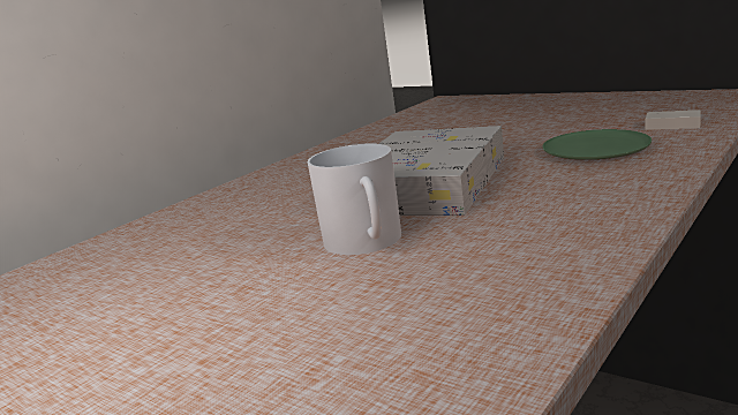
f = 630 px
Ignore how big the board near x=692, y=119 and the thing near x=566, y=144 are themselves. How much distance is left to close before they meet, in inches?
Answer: 1.8 in.
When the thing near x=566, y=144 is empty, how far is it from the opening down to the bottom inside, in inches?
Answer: 0.3 in.
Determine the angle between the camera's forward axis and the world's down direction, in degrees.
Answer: 71 degrees.
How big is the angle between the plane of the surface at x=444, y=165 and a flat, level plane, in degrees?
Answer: 0 degrees.
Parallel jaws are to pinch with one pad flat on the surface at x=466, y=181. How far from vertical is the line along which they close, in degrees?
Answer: 90 degrees.
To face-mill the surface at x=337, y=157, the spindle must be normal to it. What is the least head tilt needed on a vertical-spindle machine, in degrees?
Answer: 90 degrees.
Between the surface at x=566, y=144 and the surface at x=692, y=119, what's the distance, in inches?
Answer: 7.5 in.
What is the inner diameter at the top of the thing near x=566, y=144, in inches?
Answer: 5.8 in.
